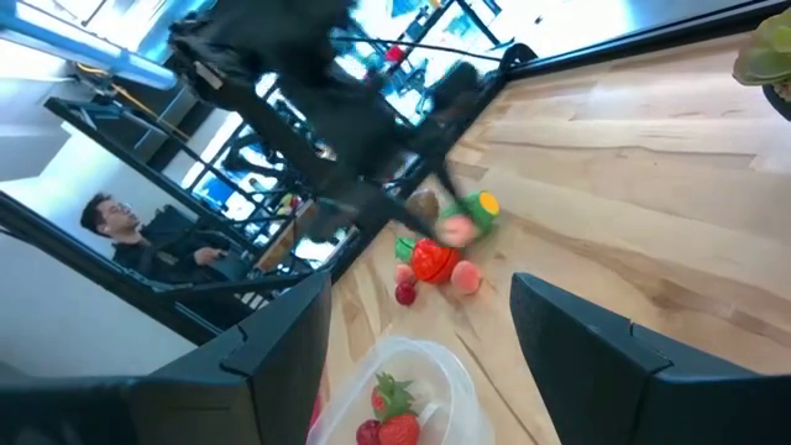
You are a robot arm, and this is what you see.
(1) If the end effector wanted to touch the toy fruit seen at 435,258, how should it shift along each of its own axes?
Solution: 0.035 m right; 0.140 m down; 0.303 m forward
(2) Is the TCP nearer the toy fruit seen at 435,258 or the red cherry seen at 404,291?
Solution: The toy fruit
